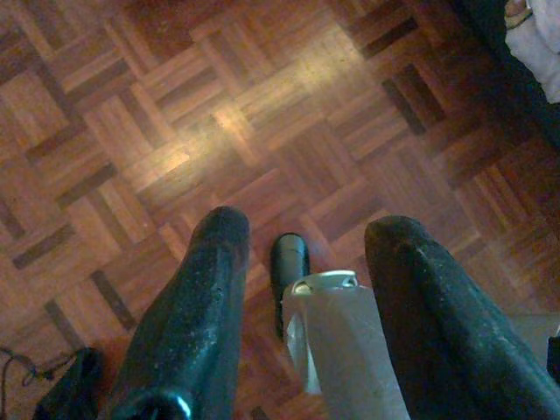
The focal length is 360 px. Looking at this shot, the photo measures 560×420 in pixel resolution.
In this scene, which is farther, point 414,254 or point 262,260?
point 262,260

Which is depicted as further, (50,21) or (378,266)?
(50,21)

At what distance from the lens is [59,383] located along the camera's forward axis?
0.634 metres

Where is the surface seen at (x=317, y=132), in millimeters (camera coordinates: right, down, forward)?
(69, -151, 673)

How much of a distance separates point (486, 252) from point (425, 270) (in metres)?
0.723

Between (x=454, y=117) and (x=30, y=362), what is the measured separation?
92.2 centimetres

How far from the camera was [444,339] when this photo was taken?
0.062m

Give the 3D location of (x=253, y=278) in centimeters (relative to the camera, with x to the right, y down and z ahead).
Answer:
(-5.1, 12.4, 66.4)

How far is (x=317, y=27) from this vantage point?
26.60 inches

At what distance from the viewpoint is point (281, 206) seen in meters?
0.668

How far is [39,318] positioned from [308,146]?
1.943 ft

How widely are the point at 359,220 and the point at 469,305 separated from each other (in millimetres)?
623

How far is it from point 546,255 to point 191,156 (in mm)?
714

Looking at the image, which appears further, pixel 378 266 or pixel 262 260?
pixel 262 260

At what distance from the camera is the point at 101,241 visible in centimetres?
65.8

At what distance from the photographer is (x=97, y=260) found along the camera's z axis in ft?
2.161

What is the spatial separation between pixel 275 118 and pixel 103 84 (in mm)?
329

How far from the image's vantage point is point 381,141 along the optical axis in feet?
2.219

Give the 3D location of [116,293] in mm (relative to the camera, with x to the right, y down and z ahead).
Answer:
(-304, 151, 659)

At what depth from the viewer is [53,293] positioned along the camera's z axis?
0.656 meters

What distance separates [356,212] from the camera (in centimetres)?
67.3
